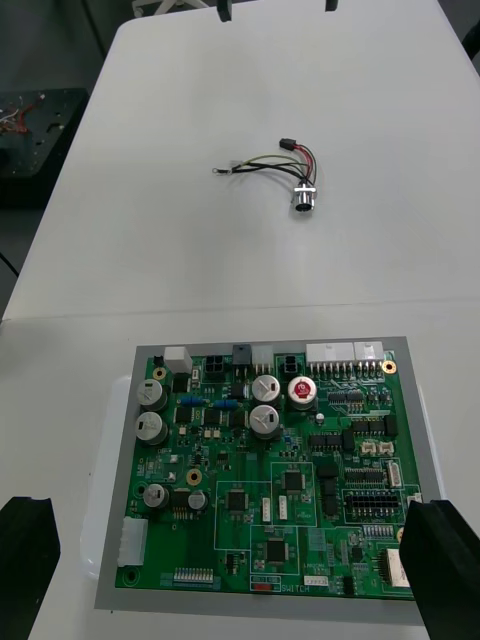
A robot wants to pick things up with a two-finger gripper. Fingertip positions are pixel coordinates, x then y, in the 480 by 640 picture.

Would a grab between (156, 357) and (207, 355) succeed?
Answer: Yes

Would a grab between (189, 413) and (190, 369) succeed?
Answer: No

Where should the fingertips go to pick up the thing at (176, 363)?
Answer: [[180, 383], [182, 343]]

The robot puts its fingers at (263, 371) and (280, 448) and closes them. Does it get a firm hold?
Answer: Yes

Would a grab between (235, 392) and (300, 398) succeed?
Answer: No

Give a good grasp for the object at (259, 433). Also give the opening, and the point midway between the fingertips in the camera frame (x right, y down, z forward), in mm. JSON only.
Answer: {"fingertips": [[263, 365], [270, 458]], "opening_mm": 62, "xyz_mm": [21, 57, 256]}

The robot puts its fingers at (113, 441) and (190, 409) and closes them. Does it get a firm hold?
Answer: Yes

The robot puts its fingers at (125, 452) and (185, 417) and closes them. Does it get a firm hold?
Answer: Yes

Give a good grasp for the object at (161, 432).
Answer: [[125, 427], [182, 434]]

